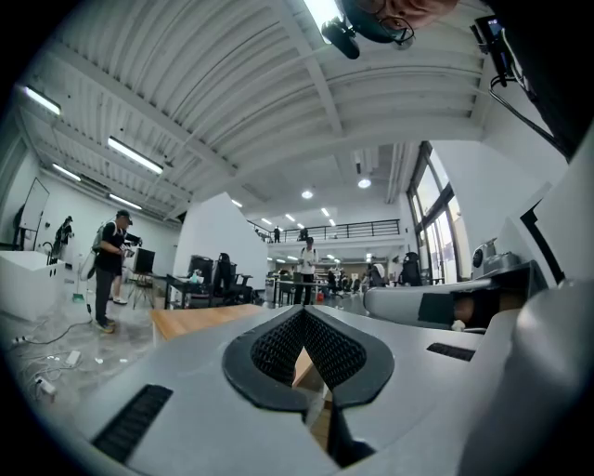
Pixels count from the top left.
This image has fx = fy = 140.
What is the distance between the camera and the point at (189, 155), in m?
1.9 meters

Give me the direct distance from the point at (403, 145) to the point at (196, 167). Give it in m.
5.7 meters

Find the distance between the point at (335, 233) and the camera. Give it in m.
7.0 meters

